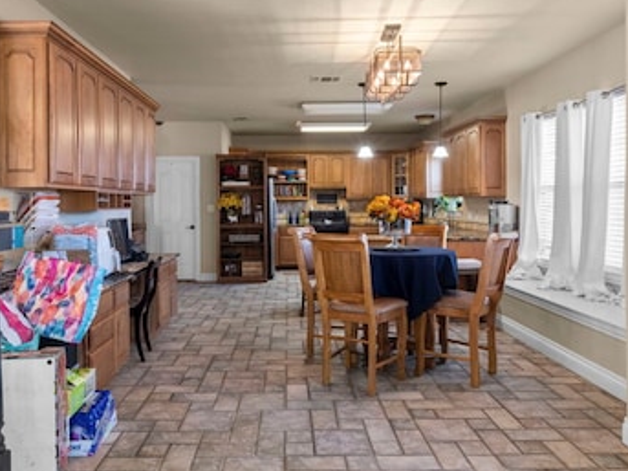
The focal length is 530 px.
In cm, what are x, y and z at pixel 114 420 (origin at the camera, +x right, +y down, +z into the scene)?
(-112, 102, 297)

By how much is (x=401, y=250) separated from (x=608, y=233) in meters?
1.63

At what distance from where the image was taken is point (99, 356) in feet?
11.1

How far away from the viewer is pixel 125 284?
3.94 m

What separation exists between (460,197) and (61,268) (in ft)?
18.7

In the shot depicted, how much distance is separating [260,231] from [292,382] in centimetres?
492

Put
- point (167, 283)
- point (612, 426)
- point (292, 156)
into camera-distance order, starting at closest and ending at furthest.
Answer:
point (612, 426) → point (167, 283) → point (292, 156)

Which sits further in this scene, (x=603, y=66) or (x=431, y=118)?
(x=431, y=118)

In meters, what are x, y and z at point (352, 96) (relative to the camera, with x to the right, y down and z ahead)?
(0.47, -1.73, 6.50)

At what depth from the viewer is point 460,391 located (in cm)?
365

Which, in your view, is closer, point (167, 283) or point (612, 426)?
point (612, 426)

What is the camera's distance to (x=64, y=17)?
3722mm

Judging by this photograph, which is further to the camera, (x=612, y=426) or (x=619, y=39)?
(x=619, y=39)

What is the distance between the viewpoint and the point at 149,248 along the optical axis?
827 cm

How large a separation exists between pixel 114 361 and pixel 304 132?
21.8 ft

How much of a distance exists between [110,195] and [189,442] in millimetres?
3107

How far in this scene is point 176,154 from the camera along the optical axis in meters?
8.26

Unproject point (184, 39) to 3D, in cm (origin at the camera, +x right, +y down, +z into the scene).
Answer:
(-107, -161, 422)

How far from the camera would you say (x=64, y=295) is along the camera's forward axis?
2467 mm

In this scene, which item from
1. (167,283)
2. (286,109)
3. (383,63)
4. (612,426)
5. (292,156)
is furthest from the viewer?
(292,156)

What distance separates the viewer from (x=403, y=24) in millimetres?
3910

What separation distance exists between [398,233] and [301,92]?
2.37 meters

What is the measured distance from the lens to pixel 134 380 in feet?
12.3
